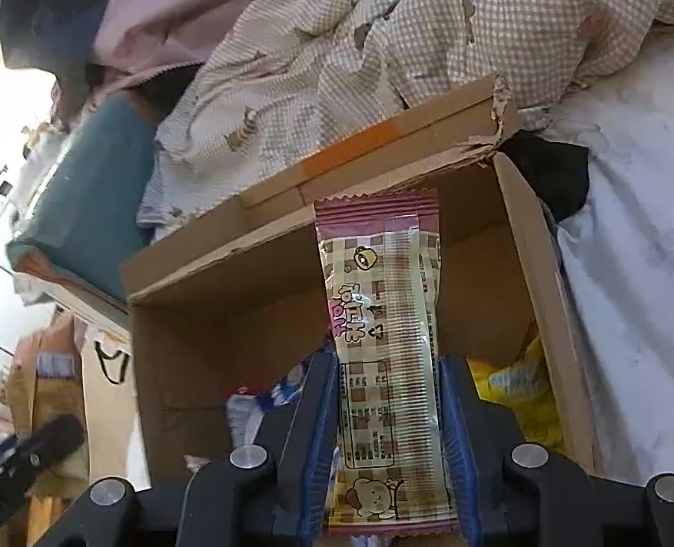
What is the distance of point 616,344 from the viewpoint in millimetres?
252

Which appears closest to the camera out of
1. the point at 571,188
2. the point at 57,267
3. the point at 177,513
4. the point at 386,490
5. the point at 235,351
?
the point at 177,513

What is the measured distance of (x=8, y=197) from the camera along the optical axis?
97.09 inches

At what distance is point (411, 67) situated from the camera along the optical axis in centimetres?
43.8

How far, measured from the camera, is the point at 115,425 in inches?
58.68

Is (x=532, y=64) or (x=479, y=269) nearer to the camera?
(x=479, y=269)

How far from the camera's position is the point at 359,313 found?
12.5 cm

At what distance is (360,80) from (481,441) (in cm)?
49.0

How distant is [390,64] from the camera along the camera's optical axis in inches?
18.09

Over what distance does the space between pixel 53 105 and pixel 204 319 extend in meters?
0.98

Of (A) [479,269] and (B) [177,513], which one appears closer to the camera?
(B) [177,513]

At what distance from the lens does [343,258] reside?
13.1 centimetres

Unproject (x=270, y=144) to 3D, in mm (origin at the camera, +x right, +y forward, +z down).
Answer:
(-94, 637, -177)

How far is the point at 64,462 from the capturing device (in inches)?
8.16

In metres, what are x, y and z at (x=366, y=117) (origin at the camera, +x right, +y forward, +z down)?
(0.031, 0.515, -0.175)

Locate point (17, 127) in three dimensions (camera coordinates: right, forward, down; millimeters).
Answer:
(-2253, 2630, -952)

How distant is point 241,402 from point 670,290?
1.024 ft

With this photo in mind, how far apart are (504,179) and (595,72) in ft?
0.86

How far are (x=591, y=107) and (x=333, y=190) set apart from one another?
247mm

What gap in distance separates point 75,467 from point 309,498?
0.20 meters

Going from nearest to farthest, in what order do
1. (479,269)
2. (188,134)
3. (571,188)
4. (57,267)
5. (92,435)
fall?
1. (479,269)
2. (571,188)
3. (57,267)
4. (188,134)
5. (92,435)

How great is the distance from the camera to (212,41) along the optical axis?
3.122ft

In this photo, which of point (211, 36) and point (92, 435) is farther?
point (92, 435)
